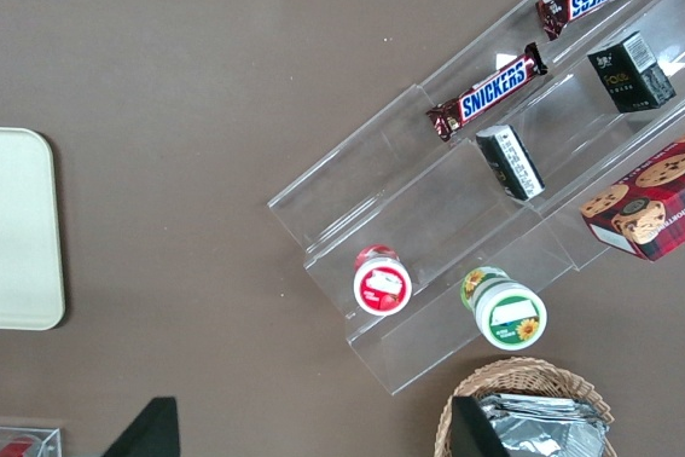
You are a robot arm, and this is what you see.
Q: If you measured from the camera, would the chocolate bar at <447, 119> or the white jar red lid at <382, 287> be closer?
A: white jar red lid
